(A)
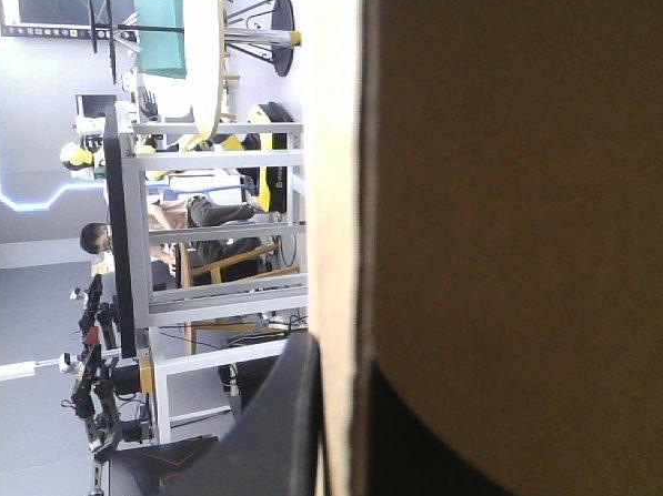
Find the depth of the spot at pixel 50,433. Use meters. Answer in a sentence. It's 3.54 meters away.
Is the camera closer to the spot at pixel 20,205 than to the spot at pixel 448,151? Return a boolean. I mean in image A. false
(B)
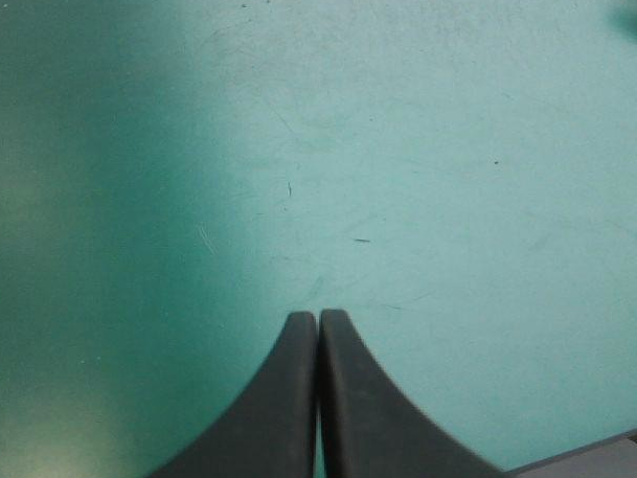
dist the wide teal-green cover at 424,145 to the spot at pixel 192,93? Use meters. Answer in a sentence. It's about 0.14 meters.
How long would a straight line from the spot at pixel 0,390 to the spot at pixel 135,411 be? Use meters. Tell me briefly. approx 0.07 meters
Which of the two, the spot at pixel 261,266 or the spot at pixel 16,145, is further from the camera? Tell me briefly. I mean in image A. Farther: the spot at pixel 16,145
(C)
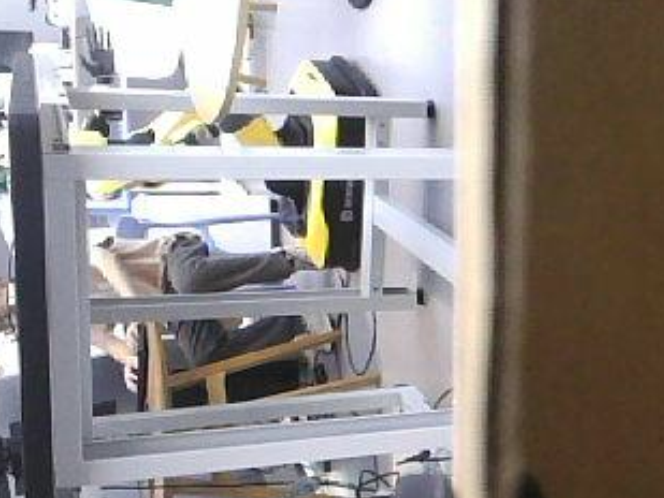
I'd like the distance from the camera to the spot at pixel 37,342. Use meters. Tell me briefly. Around 1.85 meters.
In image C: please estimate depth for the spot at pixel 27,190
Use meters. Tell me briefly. 1.79 meters or so.
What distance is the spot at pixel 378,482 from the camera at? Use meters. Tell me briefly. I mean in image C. Somewhere near 3.11 meters.
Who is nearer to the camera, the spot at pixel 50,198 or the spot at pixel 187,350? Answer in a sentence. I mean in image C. The spot at pixel 50,198 is closer.
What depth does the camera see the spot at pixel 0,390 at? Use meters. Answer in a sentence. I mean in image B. That's 0.25 meters.
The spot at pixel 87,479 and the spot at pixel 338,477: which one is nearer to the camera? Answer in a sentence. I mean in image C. The spot at pixel 87,479 is nearer.
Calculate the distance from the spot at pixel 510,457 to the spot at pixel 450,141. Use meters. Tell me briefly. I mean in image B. Estimated: 0.17 meters.
